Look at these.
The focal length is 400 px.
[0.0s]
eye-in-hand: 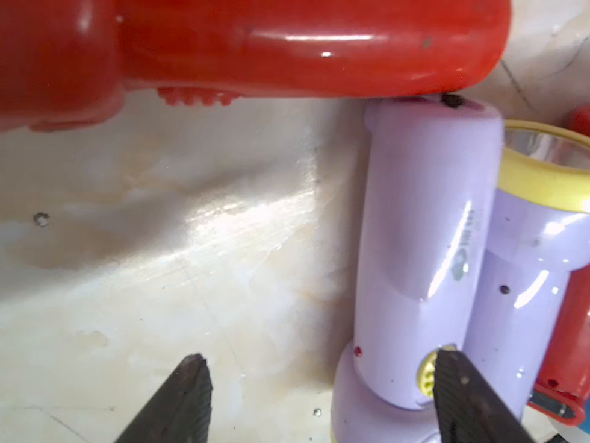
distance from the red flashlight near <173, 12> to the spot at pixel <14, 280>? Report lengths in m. 0.087
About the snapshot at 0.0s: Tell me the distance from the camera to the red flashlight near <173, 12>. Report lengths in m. 0.061
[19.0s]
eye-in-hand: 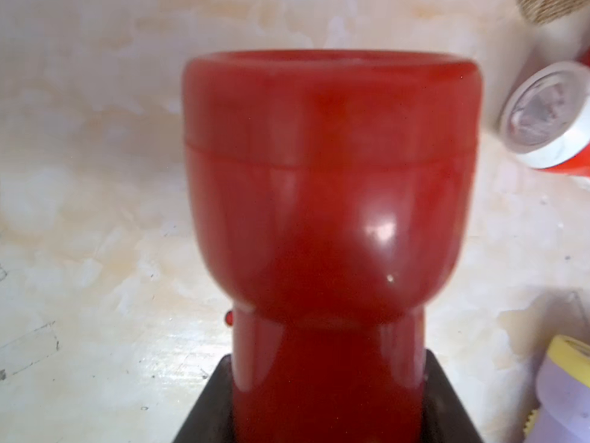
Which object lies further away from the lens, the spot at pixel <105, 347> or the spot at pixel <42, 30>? spot at pixel <105, 347>
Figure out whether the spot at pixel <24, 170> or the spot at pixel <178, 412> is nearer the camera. spot at pixel <24, 170>
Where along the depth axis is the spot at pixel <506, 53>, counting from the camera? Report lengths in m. 0.194
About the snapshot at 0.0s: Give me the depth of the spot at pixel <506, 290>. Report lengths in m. 0.132
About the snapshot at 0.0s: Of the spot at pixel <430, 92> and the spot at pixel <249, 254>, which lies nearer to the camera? spot at pixel <430, 92>
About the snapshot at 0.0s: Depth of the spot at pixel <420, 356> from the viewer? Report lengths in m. 0.124
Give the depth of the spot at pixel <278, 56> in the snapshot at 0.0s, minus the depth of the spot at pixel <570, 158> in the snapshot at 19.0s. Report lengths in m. -0.094
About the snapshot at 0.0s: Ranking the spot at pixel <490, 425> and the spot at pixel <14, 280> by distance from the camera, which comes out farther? spot at pixel <14, 280>
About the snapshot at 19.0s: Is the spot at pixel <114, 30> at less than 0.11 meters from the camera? No
